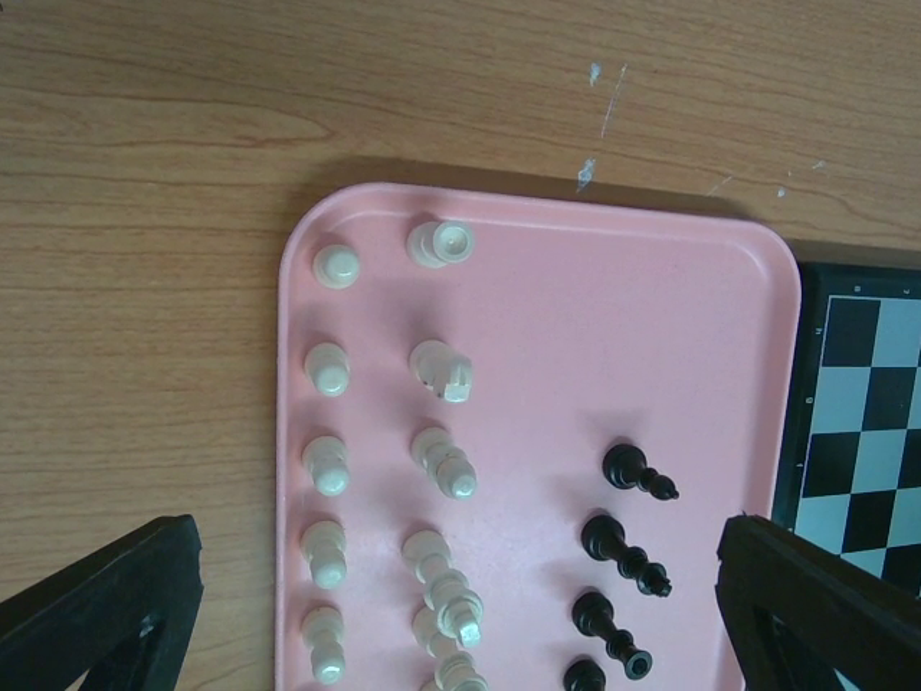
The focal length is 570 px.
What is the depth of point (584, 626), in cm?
24.5
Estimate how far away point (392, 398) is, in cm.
21.1
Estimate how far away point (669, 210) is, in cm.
23.7
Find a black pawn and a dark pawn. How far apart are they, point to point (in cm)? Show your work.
Black pawn: at (602, 533), depth ≈ 24.0 cm
Dark pawn: at (625, 467), depth ≈ 23.7 cm
Gap in the image plane ≈ 3.0 cm
Depth gap = 24.0 - 23.7 = 0.3 cm
Distance = sqrt(gap in the image plane^2 + depth gap^2) = sqrt(3.0^2 + 0.3^2) = 3.0 cm
